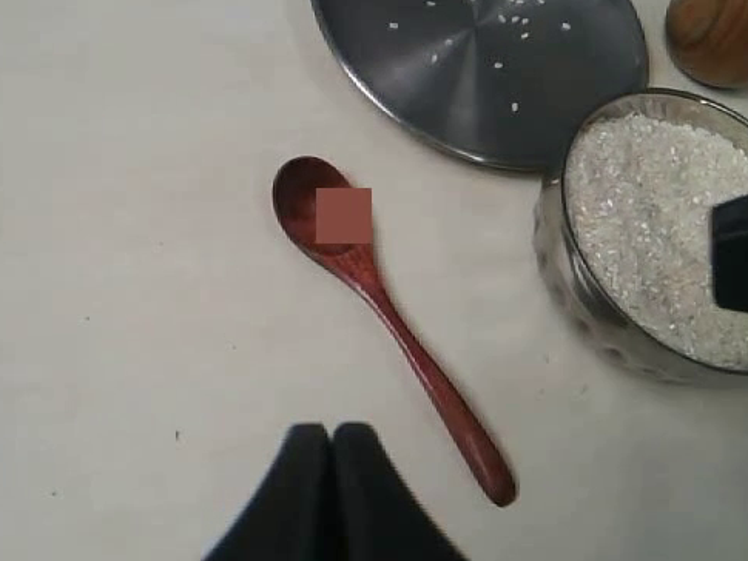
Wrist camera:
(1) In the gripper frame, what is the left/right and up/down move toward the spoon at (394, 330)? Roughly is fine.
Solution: Right by 0.03 m, then down by 0.07 m
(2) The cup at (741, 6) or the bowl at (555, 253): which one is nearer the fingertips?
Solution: The bowl
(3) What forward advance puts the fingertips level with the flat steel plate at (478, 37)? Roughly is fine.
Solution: ~0.35 m
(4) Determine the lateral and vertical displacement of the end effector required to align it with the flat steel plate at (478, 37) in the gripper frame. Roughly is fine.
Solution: Right by 0.09 m, then up by 0.05 m
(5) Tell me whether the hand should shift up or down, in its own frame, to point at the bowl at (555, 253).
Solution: Down
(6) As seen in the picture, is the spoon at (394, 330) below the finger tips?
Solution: No
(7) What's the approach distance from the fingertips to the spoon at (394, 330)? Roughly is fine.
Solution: ~0.21 m
